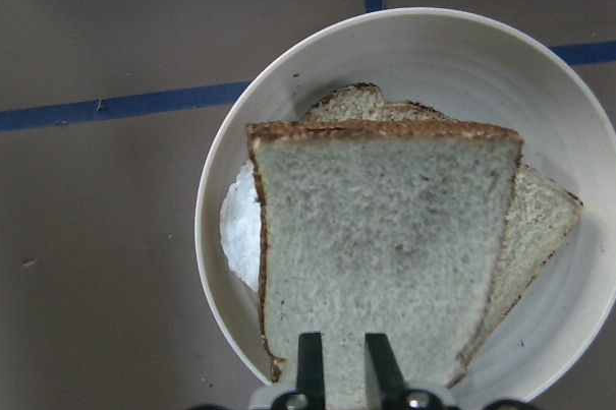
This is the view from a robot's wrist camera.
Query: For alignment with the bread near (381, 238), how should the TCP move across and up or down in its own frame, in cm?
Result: Right 1.9 centimeters, up 3.5 centimeters
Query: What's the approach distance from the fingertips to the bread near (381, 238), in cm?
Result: 4.3 centimeters
